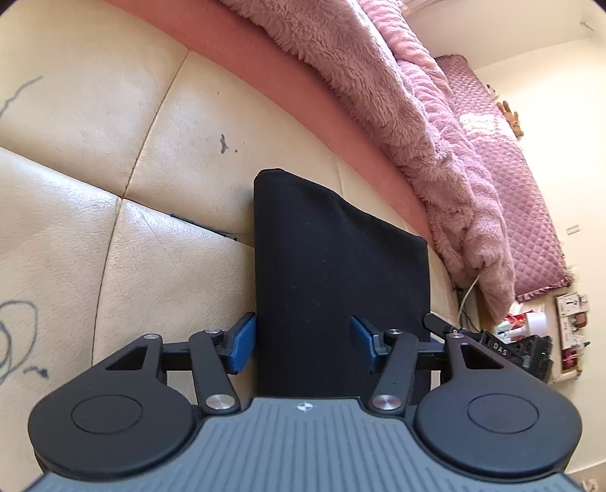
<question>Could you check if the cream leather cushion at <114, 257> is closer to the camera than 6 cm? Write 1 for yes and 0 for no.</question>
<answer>0</answer>
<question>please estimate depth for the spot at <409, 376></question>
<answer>The spot at <409, 376> is at a depth of 7.1 cm.</answer>
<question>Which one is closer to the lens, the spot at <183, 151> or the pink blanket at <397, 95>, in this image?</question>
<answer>Of the spot at <183, 151> and the pink blanket at <397, 95>, the shallower in depth is the spot at <183, 151>.</answer>
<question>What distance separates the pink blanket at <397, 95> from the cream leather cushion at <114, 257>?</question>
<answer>In the real scene, the pink blanket at <397, 95> and the cream leather cushion at <114, 257> are separated by 40.8 cm, point to point.</answer>
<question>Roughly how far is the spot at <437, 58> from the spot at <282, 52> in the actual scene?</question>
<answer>Going straight from the spot at <437, 58> to the spot at <282, 52> covers 252.8 cm.</answer>
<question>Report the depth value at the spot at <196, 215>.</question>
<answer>The camera's distance to the spot at <196, 215> comes out to 15.6 cm.</answer>
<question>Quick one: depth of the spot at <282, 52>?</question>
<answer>The camera sees the spot at <282, 52> at a depth of 25.7 cm.</answer>
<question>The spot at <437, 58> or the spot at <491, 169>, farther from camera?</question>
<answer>Comparing the spot at <491, 169> and the spot at <437, 58>, the more distant object is the spot at <437, 58>.</answer>
